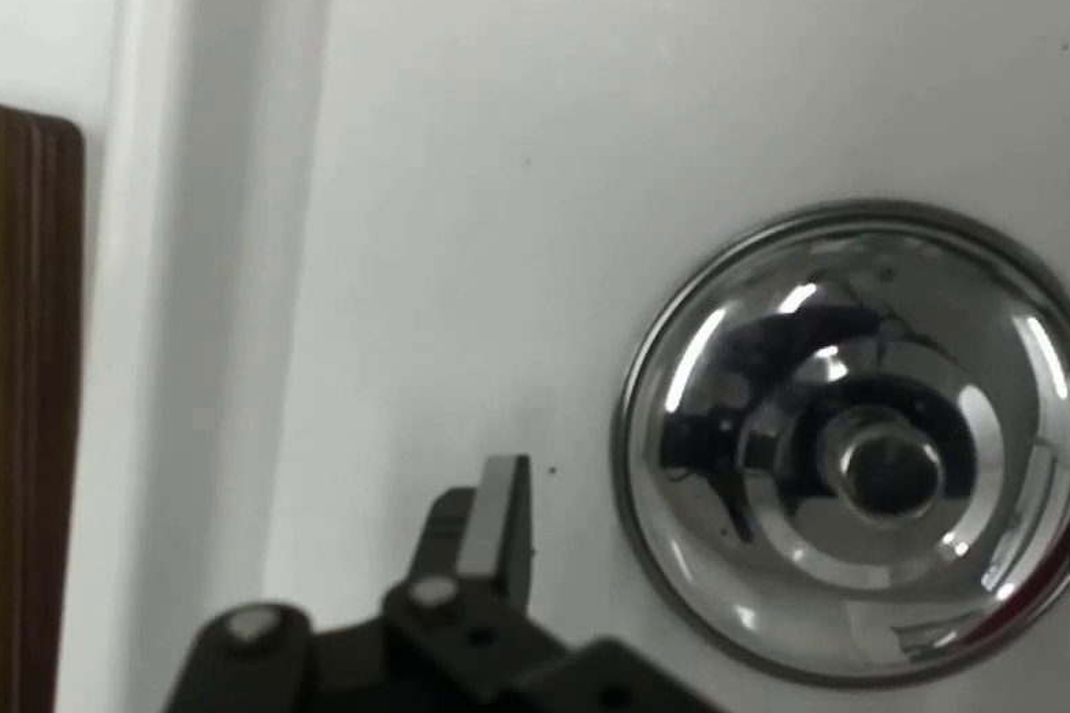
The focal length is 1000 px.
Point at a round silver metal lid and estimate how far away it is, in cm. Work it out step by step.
Position in the image: (866, 413)
Edge pixels: (775, 670), (945, 210)
Apparent size = √((945 - 775)² + (670 - 210)²) = 490 px
Physical size ≈ 9.4 cm
Depth = focal length · physical size / apparent size = 1000 · 9.4 / 490 = 19.2 cm
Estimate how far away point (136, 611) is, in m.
0.184
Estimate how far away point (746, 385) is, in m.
0.188
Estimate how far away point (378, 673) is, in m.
0.110
